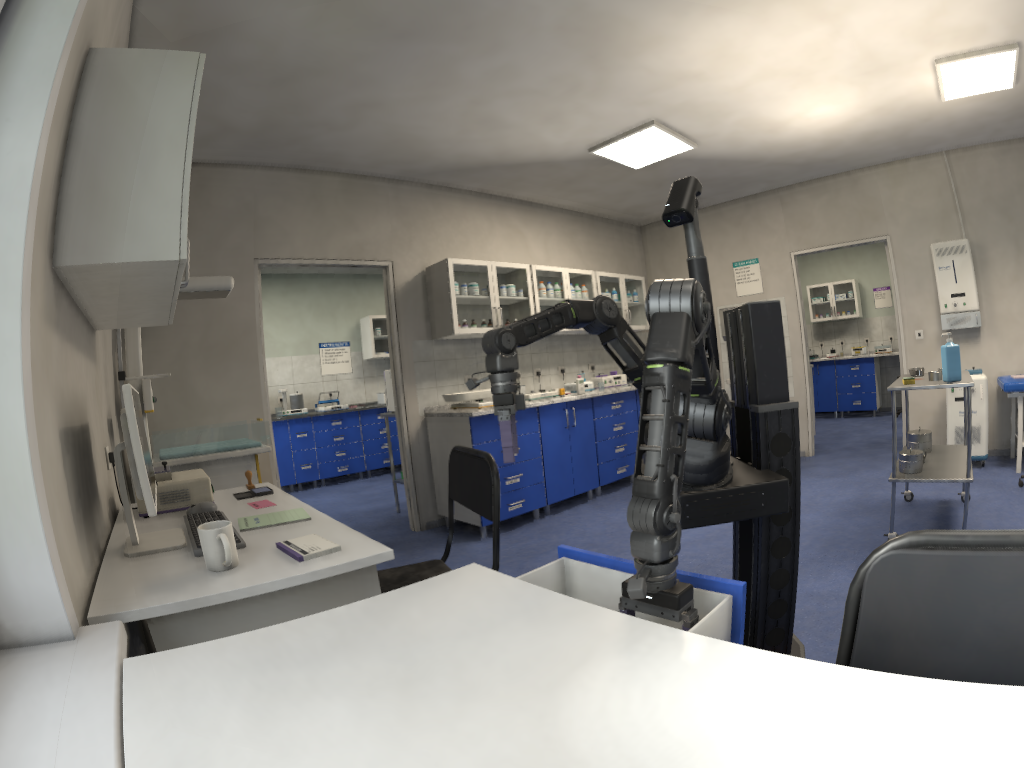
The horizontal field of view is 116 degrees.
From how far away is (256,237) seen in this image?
115.45 inches

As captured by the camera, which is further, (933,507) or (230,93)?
(933,507)

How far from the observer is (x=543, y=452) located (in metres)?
3.683

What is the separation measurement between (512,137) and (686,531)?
283.3 cm

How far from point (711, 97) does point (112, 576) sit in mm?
3570

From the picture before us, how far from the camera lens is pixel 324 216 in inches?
127.96

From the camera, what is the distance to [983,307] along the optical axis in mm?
2931

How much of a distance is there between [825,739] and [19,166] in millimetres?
1280

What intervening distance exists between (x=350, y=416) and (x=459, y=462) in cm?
460.7

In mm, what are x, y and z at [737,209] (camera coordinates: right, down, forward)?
(2356, -1823, 4708)

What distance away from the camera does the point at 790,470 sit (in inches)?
42.66

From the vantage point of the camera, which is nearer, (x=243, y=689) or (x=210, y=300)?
(x=243, y=689)

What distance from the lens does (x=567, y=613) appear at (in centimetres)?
67.1

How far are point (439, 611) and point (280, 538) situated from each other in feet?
2.078

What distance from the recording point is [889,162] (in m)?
3.398

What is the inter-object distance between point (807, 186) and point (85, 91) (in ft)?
17.266

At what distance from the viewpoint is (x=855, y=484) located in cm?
321.1

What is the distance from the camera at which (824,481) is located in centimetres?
346.6

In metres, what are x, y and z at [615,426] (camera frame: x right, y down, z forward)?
(0.883, 0.363, 4.241)

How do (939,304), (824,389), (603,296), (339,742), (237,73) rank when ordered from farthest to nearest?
(824,389), (939,304), (237,73), (603,296), (339,742)

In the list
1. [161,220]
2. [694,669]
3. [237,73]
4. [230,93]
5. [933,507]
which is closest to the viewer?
[694,669]

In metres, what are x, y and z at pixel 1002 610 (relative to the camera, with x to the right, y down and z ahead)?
(0.536, 0.248, 0.324)

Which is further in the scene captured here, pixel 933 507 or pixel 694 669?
pixel 933 507
